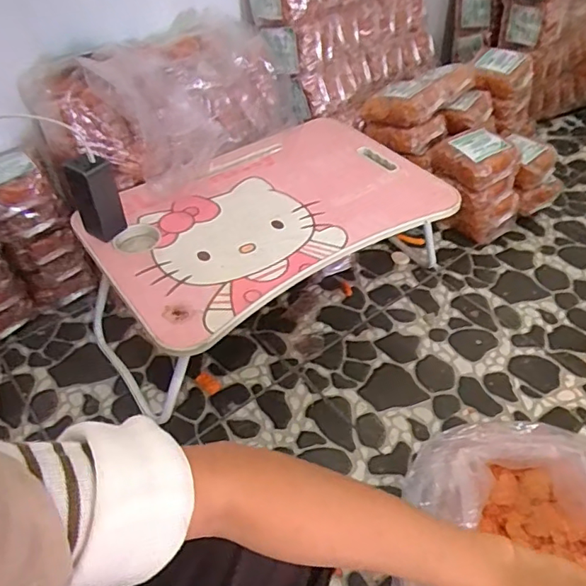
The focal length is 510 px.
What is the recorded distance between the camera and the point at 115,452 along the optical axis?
28.3cm

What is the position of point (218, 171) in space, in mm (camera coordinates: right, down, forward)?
(-132, -215, 910)

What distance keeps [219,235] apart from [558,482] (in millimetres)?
569

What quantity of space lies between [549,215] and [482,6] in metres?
0.614

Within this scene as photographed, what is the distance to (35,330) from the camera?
3.041ft

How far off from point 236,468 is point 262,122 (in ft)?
2.512

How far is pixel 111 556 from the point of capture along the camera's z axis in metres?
0.271

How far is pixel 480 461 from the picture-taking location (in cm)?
60.0

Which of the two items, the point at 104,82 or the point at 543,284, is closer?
the point at 104,82

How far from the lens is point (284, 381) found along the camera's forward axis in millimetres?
901

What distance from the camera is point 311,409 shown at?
0.867 meters

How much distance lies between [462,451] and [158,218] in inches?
22.11

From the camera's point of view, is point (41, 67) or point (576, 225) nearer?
point (41, 67)

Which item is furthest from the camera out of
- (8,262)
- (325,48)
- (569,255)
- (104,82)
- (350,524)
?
(569,255)

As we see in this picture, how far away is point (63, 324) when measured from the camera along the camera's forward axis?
0.940 meters

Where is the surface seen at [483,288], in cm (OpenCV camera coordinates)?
(39.4, -1.0, 106.6)

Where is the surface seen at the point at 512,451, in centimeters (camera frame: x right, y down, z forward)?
(24.9, 18.0, 58.4)

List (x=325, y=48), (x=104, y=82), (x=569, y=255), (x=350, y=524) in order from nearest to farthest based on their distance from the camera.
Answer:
1. (x=350, y=524)
2. (x=104, y=82)
3. (x=325, y=48)
4. (x=569, y=255)

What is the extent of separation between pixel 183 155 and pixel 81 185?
22.1cm

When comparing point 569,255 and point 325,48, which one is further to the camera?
point 569,255

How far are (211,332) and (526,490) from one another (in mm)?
436

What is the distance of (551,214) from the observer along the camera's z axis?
4.005 ft

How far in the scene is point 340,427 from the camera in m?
0.851
